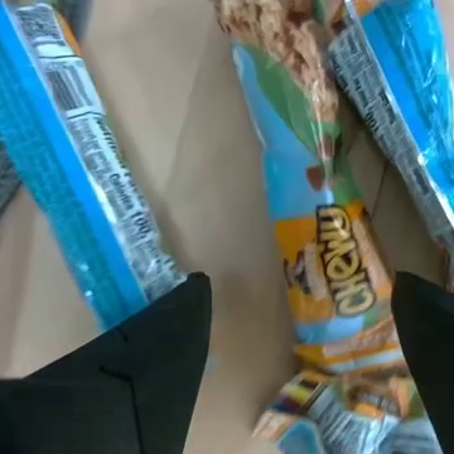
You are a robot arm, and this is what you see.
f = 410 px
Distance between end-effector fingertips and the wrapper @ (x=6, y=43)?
4.3 in.

